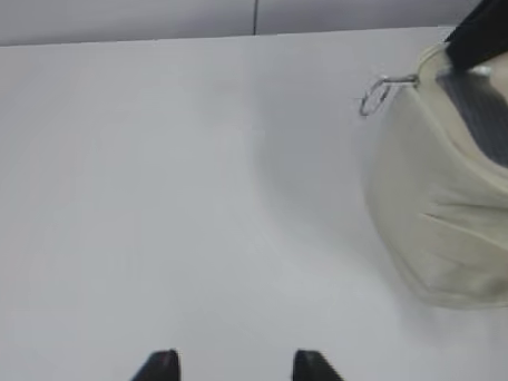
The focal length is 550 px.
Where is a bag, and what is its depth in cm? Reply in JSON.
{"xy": [469, 214], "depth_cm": 35.6}
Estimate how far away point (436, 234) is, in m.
0.381
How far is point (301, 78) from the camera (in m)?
0.608
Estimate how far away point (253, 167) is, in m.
0.517
